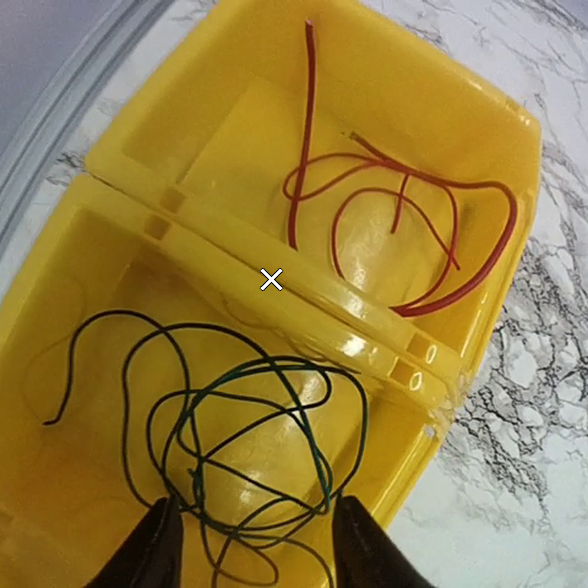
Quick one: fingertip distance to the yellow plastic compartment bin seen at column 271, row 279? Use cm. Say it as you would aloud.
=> Seven centimetres
